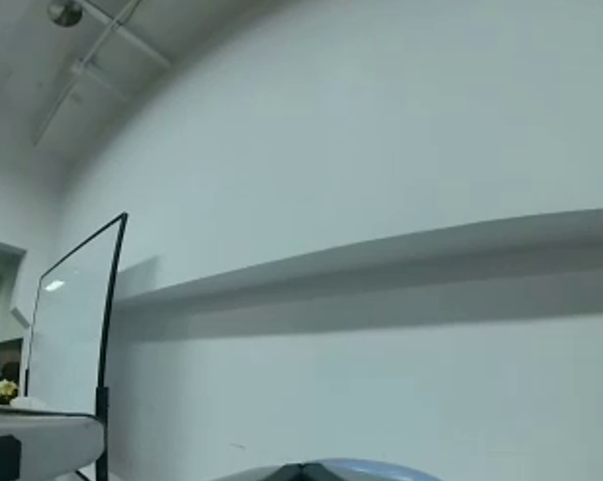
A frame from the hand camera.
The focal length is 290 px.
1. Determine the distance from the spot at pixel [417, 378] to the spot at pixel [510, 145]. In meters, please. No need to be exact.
approx. 0.52m
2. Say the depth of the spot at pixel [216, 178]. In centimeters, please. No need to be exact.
approx. 98cm
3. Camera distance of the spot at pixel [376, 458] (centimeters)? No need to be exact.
approx. 52cm
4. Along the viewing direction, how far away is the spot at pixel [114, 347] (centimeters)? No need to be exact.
approx. 129cm
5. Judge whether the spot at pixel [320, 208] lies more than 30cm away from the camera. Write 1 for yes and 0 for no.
1
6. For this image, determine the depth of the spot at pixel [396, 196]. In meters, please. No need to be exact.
approx. 0.60m
